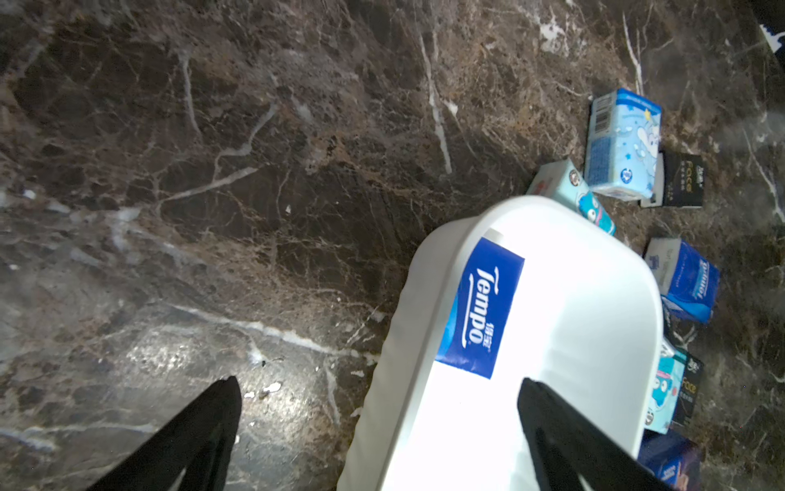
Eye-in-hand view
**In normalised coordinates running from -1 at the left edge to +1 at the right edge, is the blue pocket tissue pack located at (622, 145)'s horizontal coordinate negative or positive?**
Positive

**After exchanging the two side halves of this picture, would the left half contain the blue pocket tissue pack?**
Yes

